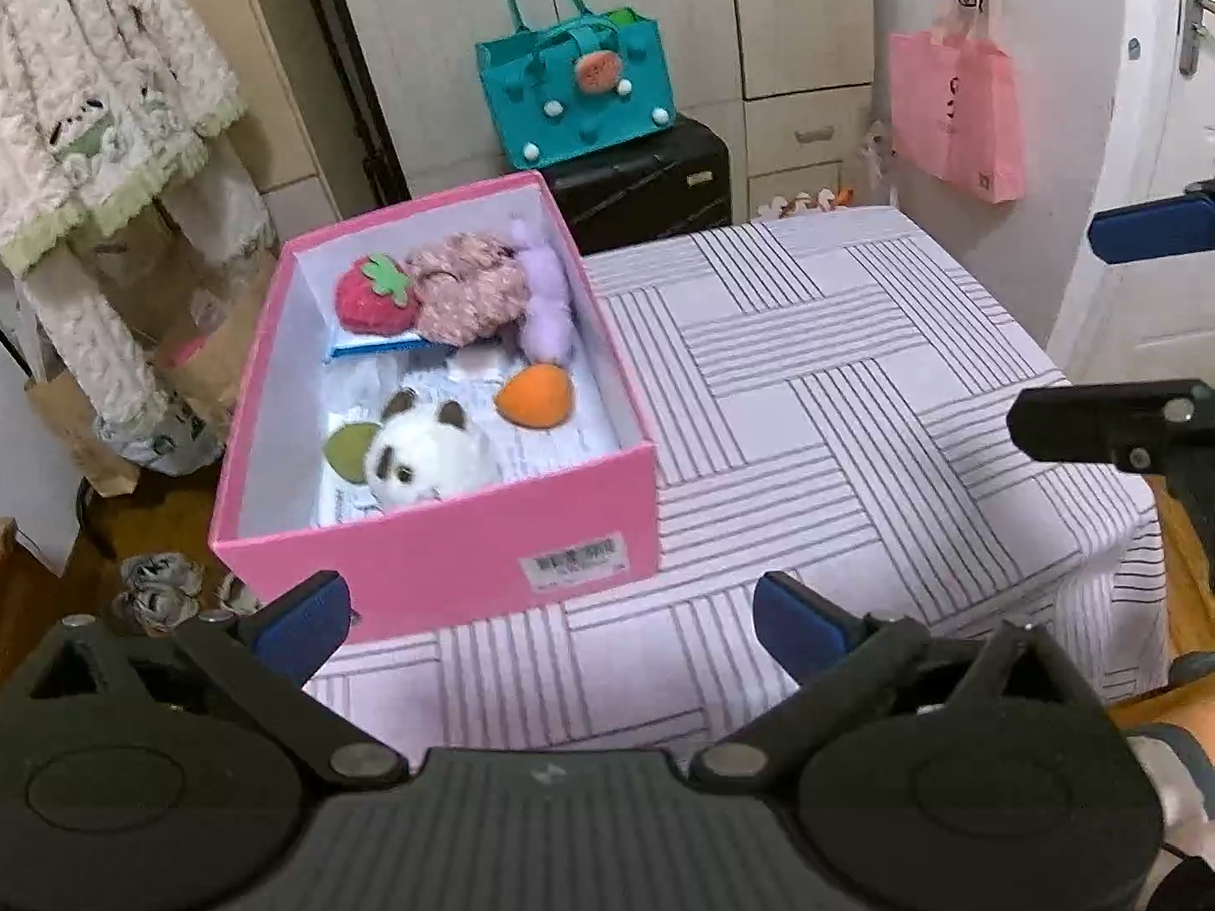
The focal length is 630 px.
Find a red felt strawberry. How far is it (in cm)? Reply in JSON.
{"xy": [370, 299], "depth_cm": 41.6}
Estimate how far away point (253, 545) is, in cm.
25.4
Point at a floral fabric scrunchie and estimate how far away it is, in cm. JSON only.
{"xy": [465, 288], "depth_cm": 41.4}
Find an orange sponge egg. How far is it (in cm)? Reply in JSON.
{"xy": [534, 397], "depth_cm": 40.2}
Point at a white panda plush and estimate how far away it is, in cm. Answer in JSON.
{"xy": [424, 457], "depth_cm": 32.6}
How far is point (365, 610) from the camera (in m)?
0.306
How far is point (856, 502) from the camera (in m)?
0.338
